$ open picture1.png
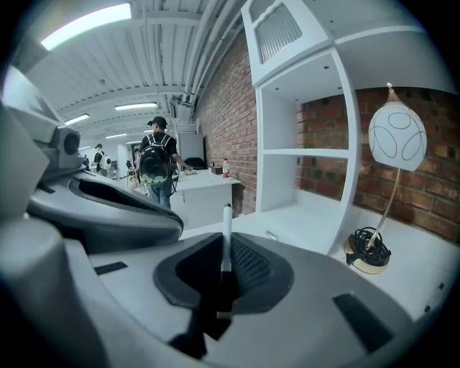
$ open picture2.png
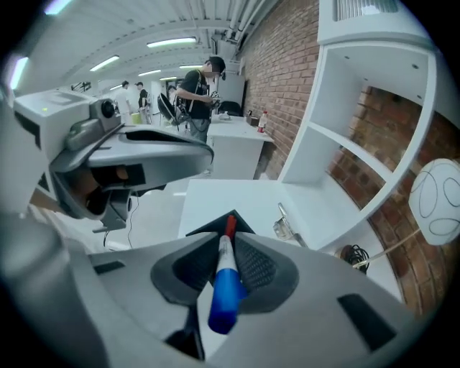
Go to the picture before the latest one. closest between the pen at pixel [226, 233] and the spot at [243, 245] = The spot at [243, 245]
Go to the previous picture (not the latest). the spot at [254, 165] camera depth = 892 millimeters
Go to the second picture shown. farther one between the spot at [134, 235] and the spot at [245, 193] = The spot at [134, 235]
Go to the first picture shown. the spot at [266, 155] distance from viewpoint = 369 millimeters
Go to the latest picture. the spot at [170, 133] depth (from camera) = 102 millimeters
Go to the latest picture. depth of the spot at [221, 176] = 1198 millimeters
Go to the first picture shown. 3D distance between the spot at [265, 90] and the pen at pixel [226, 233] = 455 millimeters
